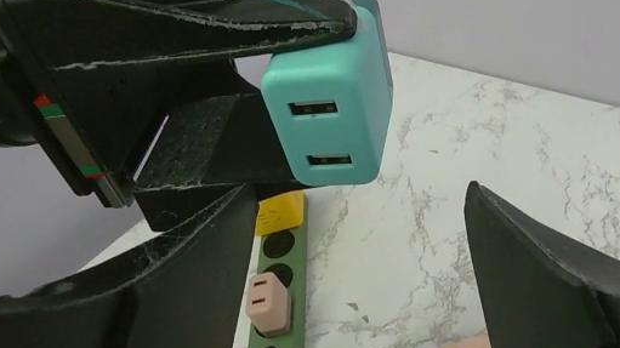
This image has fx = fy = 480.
Q: When listing objects in order starting from the image's right edge, does the cream cube socket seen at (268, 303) come before or after the gripper?
A: after
Q: If a lamp at the camera lit two equally pale objects, which would get more light, the teal USB charger or the cream cube socket?
A: the teal USB charger
Q: With only the camera's flash lighting them and equally reflective surfaces, which should I tell someone will look brighter, the cream cube socket or the teal USB charger?
A: the teal USB charger
